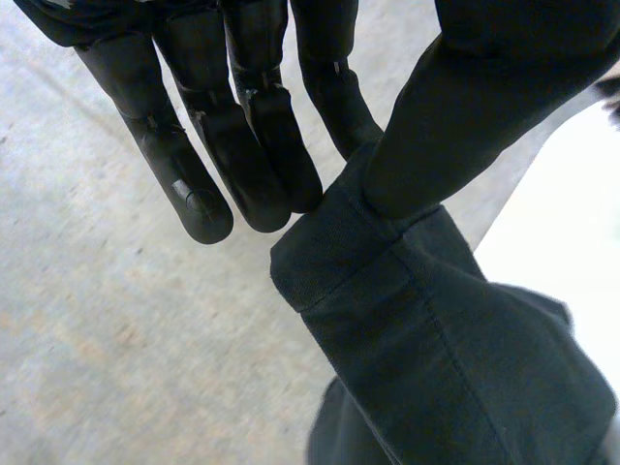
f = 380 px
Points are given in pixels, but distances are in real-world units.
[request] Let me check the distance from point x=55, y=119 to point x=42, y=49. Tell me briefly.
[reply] Approximately 5.6 inches.
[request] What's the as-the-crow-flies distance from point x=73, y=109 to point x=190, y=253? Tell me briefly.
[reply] Roughly 13.4 inches.
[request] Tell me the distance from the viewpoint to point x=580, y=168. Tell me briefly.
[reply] Maybe 24.4 inches.
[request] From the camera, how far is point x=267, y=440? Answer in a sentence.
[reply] I'd say 24.9 inches.
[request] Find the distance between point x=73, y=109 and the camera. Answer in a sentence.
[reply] I'd say 26.9 inches.
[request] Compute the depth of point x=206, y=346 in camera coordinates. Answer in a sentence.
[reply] That's 25.4 inches.
